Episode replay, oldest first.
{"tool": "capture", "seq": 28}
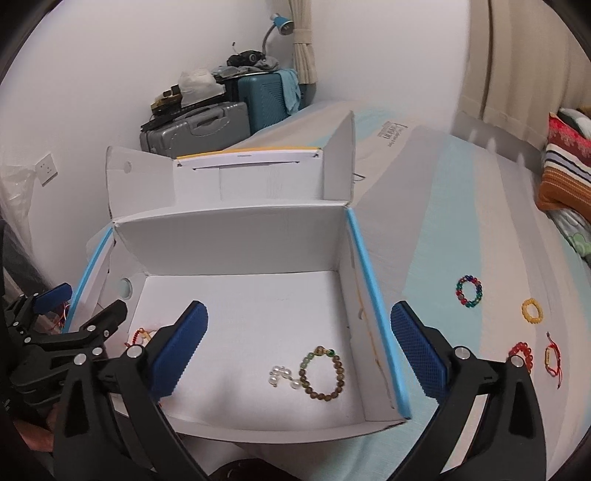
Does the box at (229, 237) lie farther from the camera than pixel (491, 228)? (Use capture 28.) No
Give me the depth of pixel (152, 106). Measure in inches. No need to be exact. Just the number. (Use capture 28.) 27
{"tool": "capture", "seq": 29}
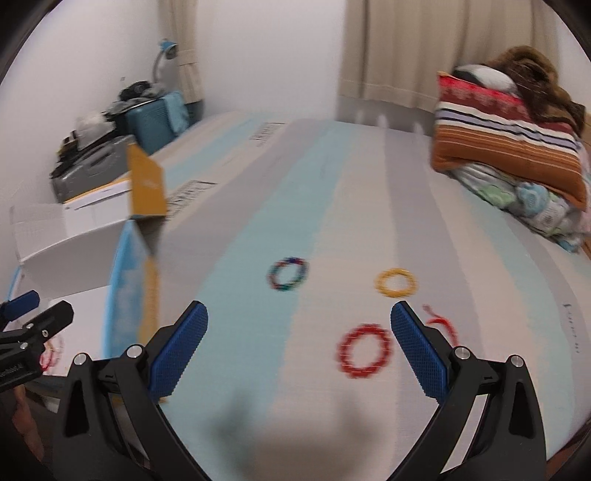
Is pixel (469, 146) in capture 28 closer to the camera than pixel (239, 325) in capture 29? No
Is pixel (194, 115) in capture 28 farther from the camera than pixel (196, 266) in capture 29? Yes
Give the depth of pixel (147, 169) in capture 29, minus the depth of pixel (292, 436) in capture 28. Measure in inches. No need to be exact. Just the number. 7
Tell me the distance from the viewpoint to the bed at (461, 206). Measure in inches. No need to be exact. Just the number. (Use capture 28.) 19
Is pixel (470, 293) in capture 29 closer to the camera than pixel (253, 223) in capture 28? No
